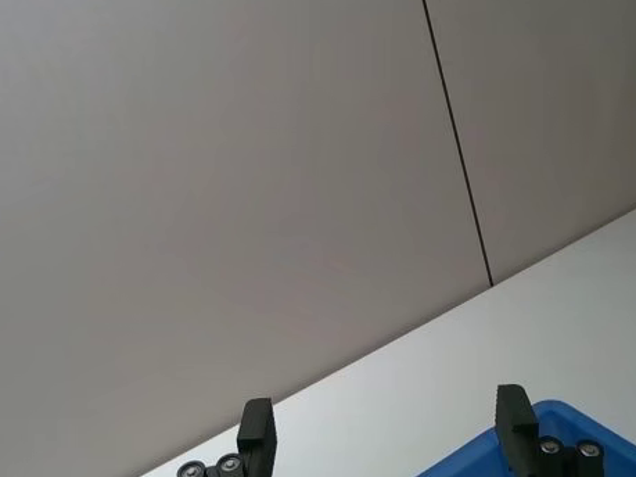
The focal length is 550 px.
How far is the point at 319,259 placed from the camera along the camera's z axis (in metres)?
0.542

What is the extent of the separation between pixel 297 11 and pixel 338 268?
24.7 centimetres

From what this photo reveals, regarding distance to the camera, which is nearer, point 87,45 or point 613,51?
point 87,45

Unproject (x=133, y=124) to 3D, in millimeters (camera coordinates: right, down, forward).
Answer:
(-151, -95, 459)

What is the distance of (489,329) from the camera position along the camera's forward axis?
0.549 metres

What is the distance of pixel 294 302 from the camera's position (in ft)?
1.766

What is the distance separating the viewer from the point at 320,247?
1.774ft

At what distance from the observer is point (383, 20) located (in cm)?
53.1

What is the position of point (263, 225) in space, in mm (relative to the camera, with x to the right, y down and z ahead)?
(-50, -12, 515)

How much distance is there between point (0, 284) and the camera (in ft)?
1.424

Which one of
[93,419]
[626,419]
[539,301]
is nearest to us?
[626,419]

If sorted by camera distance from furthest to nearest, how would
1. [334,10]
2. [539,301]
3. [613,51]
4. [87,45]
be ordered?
[613,51] → [539,301] → [334,10] → [87,45]

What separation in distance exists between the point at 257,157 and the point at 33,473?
1.054 feet

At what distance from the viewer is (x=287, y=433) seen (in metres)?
0.490

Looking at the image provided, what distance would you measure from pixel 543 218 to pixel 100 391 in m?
0.518

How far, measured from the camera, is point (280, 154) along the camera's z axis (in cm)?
51.0

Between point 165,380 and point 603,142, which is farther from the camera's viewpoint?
point 603,142

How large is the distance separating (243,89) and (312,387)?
0.292 metres

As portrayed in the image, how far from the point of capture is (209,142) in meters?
0.484

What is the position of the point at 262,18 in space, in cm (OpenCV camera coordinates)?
(-4.9, -19.6, 48.6)

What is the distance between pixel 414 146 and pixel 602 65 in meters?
0.290

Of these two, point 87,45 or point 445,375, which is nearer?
point 87,45

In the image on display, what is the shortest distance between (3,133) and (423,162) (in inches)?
14.91
